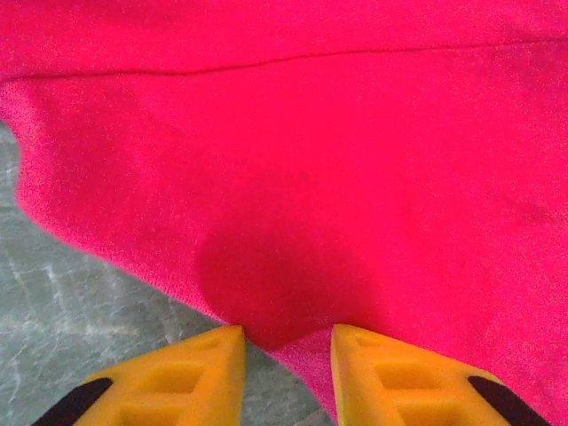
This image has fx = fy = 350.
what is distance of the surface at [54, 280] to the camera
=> About 0.090 m
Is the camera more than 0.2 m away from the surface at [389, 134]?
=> No
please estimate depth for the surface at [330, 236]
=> About 0.098 m
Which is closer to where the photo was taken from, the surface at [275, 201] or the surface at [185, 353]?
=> The surface at [185, 353]
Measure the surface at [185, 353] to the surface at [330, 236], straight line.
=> About 0.048 m
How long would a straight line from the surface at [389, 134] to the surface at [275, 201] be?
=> About 0.040 m
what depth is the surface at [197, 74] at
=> About 0.090 m
